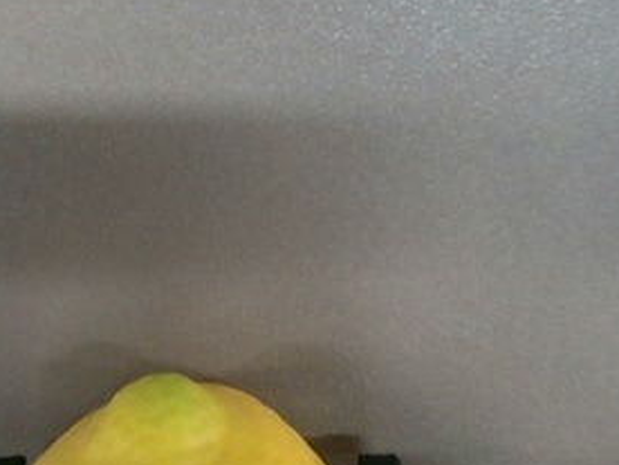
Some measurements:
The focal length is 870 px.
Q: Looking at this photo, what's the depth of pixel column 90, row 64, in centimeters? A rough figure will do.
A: Around 15 cm.
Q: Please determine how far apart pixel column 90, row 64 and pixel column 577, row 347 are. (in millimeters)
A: About 103 mm apart.
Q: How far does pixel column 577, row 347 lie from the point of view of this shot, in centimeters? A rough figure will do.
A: It's roughly 17 cm from the lens.
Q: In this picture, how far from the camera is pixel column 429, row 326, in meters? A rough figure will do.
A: The camera is 0.16 m from pixel column 429, row 326.
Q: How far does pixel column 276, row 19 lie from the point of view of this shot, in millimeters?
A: About 151 mm.
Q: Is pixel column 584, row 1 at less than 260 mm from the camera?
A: yes
